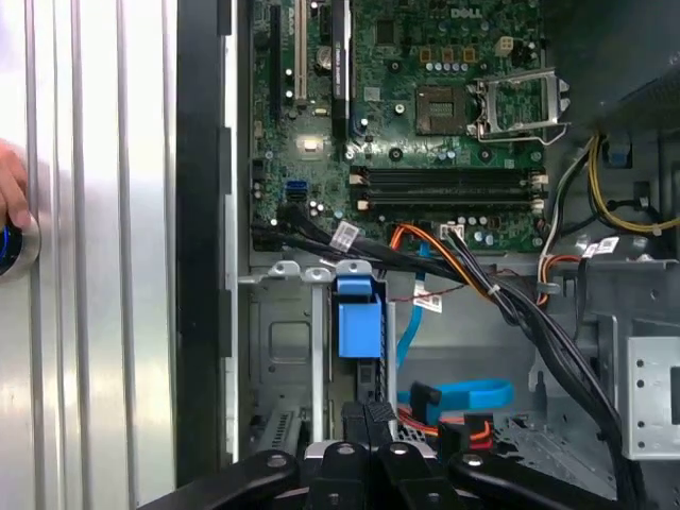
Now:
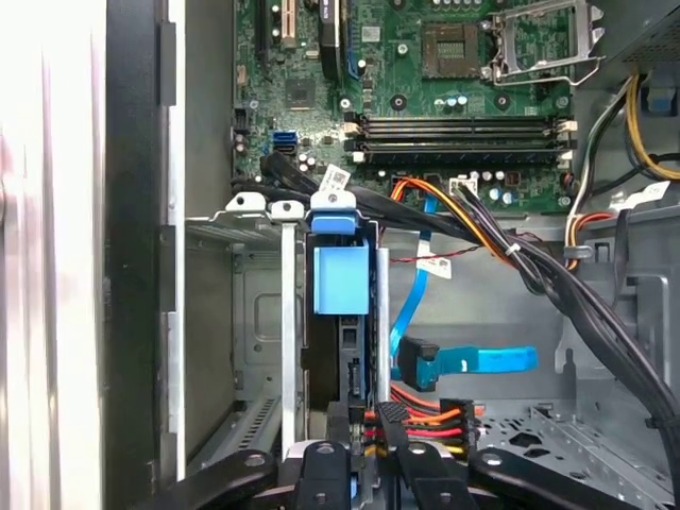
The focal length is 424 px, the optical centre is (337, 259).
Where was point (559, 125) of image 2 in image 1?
[533, 178]
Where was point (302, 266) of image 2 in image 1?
[327, 317]
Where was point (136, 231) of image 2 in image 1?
[202, 296]
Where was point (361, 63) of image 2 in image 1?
[364, 121]
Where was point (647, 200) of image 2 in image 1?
[602, 252]
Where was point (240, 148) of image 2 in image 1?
[258, 194]
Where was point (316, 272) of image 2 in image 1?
[340, 325]
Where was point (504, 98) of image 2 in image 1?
[486, 152]
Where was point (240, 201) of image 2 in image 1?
[280, 268]
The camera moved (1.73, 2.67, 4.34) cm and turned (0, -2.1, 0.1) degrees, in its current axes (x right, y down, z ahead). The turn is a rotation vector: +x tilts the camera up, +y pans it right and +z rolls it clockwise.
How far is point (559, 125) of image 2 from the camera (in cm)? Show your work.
In image 1: (533, 178)
Lens distortion: small
With the camera's turn undone = (533, 178) rotated by (0, 2.1, -0.1) degrees = (552, 176)
Shift in y = 176 - 125 = 51 px
Pixels from centre = 176 - 259 = -83 px
Depth = (focal length * move down - pixels from centre * move ahead) / shift = (424 * 2.67 - (-83) * 4.34) / 51 = (1132.08 - (-360.22)) / 51 = 1492.3 / 51 = 29.3 cm
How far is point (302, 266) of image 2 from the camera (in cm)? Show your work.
In image 1: (327, 317)
Lens distortion: small
With the camera's turn undone = (327, 317) rotated by (0, 2.1, -0.1) degrees = (343, 317)
Shift in y = 317 - 266 = 51 px
Pixels from centre = 317 - 259 = 58 px
Depth = (focal length * move down - pixels from centre * move ahead) / shift = (424 * 2.67 - 58 * 4.34) / 51 = (1132.08 - 251.72) / 51 = 880.36 / 51 = 17.3 cm
